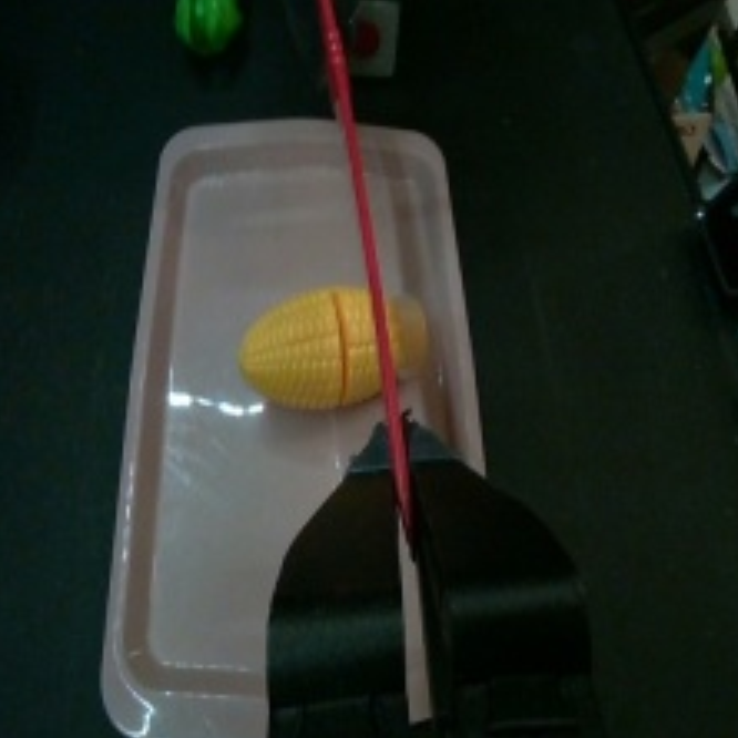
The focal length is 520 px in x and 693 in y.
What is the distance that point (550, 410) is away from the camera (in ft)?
0.848

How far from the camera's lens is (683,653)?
0.222 m

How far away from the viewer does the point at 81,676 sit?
206 millimetres

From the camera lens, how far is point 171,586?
0.217m

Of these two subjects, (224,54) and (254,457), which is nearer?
(254,457)

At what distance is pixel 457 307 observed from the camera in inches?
10.47

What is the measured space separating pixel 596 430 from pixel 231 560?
18.0 cm

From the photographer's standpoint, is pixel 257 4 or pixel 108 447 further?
pixel 257 4

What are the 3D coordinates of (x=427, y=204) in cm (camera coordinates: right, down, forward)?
(3.3, -6.9, 28.9)

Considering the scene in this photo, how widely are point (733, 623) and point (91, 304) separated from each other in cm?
32.4

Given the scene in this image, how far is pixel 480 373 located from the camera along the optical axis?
0.263 meters

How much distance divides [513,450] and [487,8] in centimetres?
24.7

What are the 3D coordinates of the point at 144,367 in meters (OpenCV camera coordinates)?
(-0.101, -0.001, 0.239)

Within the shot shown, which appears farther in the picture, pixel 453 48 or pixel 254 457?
pixel 453 48

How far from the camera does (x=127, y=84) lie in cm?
31.4

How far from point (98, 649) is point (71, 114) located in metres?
0.224

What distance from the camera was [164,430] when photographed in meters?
0.239

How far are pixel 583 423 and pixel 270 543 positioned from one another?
6.19 inches

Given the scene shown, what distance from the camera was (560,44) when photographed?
35.4cm

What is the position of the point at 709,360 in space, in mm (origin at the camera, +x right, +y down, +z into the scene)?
(186, -3, 274)

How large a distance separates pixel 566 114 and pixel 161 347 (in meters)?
0.266
